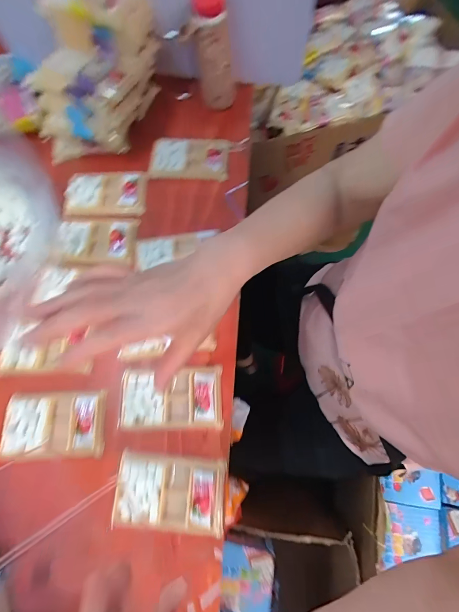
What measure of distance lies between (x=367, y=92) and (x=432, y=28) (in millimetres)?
270

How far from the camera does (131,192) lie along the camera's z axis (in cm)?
48.9

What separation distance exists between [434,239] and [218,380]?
28.9 centimetres

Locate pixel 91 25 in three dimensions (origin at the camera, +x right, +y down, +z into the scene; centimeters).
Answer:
(-21.6, -44.0, 45.3)

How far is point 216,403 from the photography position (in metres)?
0.388

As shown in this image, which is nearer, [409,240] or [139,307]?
[139,307]

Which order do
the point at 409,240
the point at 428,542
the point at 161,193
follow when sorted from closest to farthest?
the point at 409,240, the point at 161,193, the point at 428,542

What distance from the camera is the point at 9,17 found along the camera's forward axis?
67.0 centimetres

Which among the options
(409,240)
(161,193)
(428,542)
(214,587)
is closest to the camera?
(409,240)

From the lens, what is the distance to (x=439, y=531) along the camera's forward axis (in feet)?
2.122

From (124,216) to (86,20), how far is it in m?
0.294

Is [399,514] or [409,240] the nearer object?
[409,240]

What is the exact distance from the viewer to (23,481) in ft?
1.269

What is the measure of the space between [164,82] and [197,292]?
52.8 cm

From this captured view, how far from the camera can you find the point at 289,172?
2.525 feet

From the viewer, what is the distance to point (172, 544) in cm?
35.4

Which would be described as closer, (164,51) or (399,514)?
(164,51)

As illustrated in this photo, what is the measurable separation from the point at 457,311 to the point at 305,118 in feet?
2.063

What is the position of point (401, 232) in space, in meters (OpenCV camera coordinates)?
(0.158, -0.067, 0.265)

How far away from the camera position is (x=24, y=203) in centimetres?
48.5

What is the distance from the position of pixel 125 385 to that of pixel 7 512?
0.213m

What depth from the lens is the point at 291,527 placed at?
0.656 meters

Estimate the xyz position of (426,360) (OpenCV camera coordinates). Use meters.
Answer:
(0.167, 0.046, 0.245)
